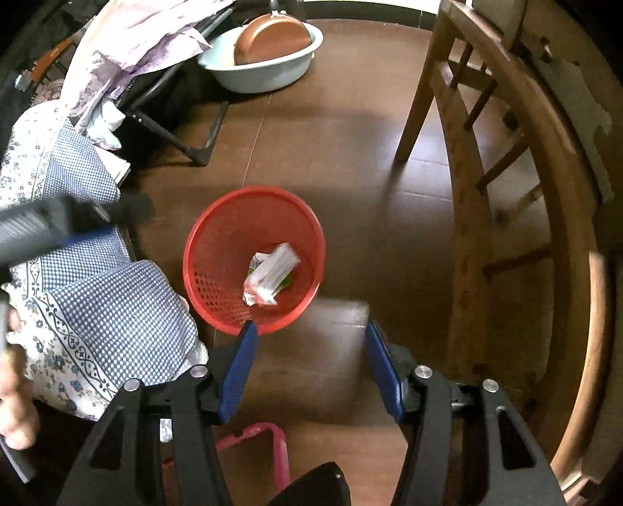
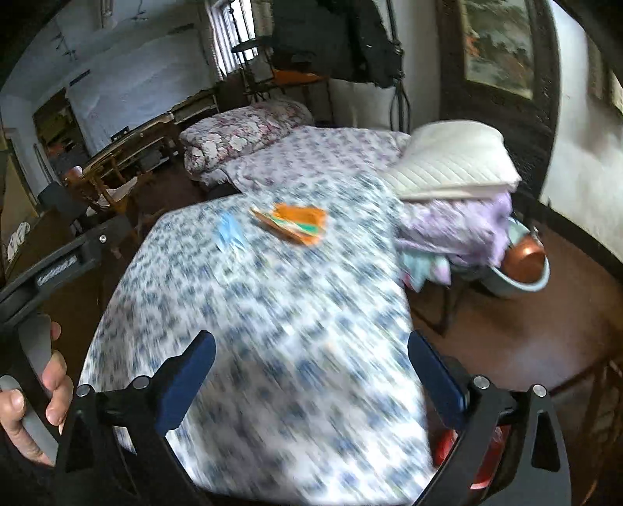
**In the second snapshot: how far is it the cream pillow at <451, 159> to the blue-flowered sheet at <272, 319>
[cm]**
51

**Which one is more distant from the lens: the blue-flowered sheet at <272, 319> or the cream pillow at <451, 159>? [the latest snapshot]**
cream pillow

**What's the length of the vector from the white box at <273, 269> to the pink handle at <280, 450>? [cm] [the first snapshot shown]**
32

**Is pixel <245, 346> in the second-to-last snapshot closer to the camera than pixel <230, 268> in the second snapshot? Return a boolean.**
True

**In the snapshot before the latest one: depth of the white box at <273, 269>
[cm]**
42

